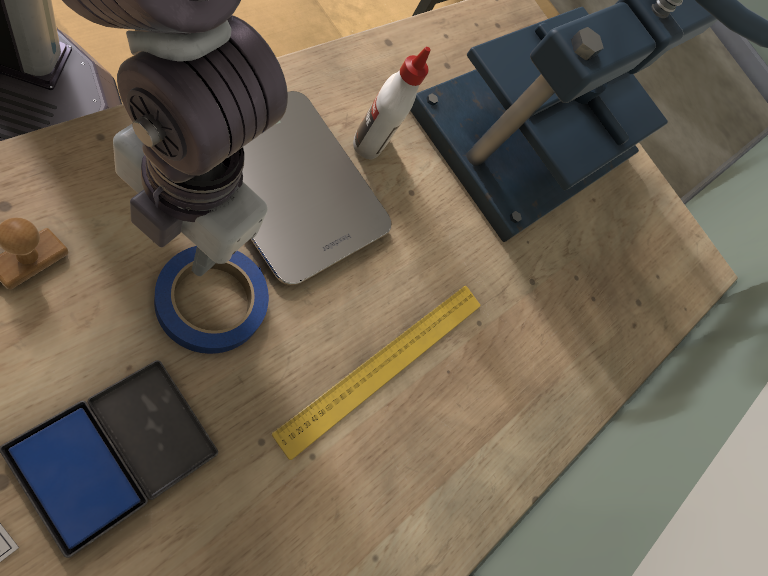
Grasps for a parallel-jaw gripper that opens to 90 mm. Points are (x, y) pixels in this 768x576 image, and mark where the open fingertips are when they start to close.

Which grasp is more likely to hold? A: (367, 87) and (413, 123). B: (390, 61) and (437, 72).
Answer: B

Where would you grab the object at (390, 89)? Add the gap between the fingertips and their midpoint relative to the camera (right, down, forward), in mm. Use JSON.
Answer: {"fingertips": [[392, 55], [434, 86]], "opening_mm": 56, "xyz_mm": [33, -241, 607]}

